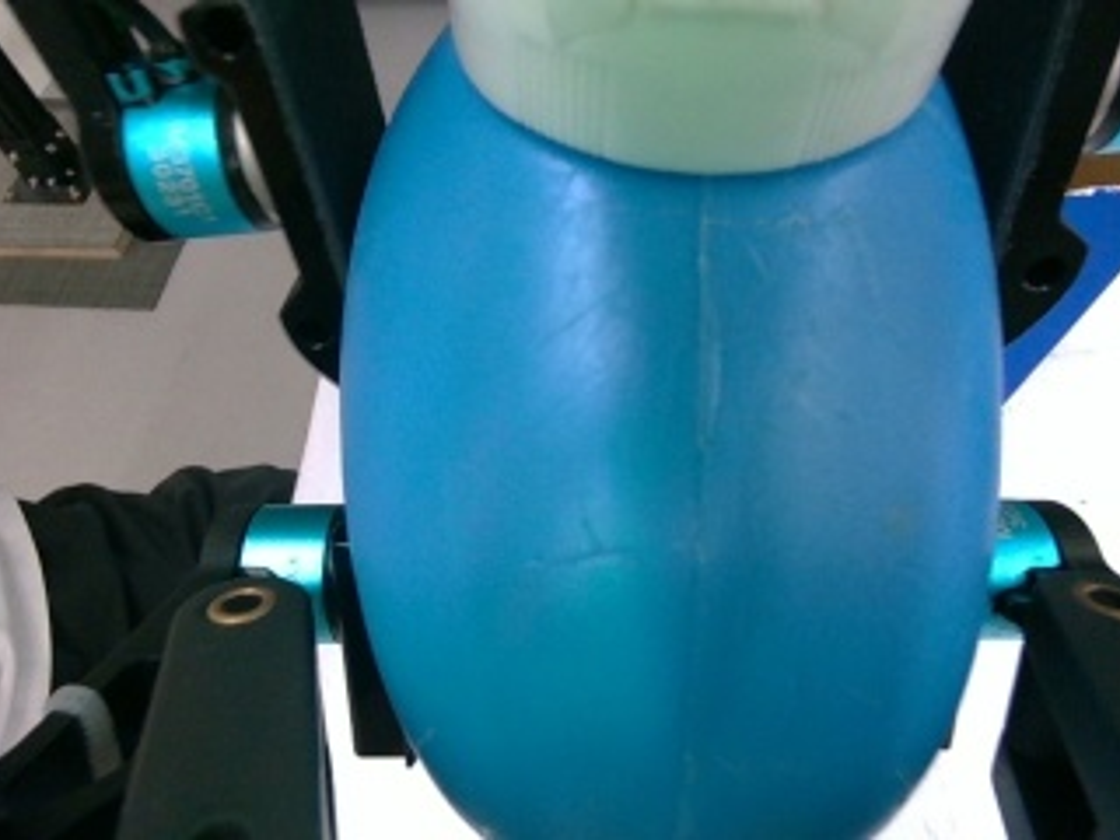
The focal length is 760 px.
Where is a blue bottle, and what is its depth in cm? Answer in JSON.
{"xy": [673, 365], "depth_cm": 4.4}
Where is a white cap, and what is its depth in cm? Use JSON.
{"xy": [684, 85], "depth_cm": 3.9}
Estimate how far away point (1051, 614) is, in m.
0.06
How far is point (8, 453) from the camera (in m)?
1.32
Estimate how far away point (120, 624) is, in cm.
37.7
